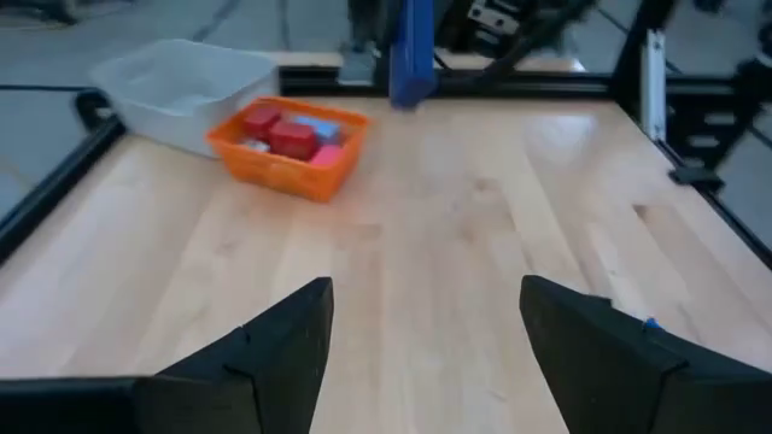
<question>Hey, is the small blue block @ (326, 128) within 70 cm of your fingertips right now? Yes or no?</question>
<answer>Yes</answer>
